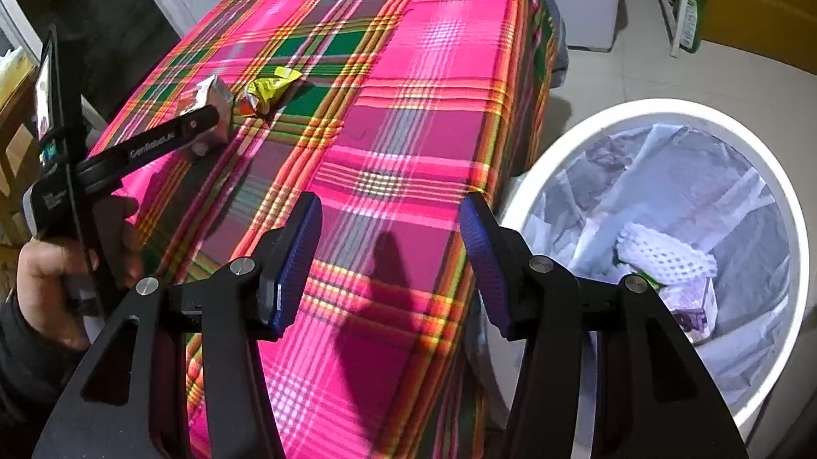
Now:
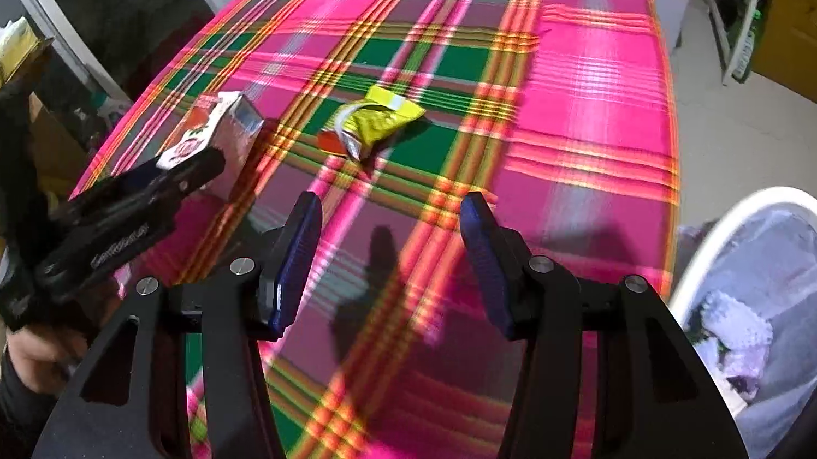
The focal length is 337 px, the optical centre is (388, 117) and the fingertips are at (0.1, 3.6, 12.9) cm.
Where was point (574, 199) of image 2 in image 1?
[405, 118]
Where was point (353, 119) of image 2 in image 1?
[253, 84]
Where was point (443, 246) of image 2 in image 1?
[306, 159]
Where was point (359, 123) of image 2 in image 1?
[257, 86]
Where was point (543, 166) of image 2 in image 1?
[383, 99]
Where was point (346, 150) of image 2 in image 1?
[254, 110]
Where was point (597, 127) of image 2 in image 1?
[434, 68]
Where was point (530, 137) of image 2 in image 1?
[377, 82]
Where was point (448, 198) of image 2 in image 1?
[315, 129]
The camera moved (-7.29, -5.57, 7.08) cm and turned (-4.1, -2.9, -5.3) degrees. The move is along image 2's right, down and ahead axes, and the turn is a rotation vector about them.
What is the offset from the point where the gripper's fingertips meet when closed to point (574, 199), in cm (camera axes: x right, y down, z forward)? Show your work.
In image 1: (405, 118)
Lens distortion: too large to triangulate
Depth by eye ≈ 14.9 cm
Right of the camera ≈ 9.5 cm
Down from the camera ≈ 4.2 cm
Offset = (right, down, depth) - fingertips = (9.5, 4.2, 14.9) - (0.1, 3.6, 12.9) = (9.4, 0.6, 2.0) cm
Would closing now pinch that exact spot? no
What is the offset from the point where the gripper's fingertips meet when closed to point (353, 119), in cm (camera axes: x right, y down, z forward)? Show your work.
In image 1: (253, 84)
Lens distortion: too large to triangulate
Depth by eye ≈ 18.9 cm
Right of the camera = (x - centre x) × depth / focal length = (353 - 388) × 18.9 / 337 = -2.0 cm
Down from the camera = (y - centre y) × depth / focal length = (119 - 117) × 18.9 / 337 = 0.1 cm
Offset = (right, down, depth) - fingertips = (-2.0, 0.1, 18.9) - (0.1, 3.6, 12.9) = (-2.1, -3.5, 6.0) cm
Would closing now pinch that exact spot? no
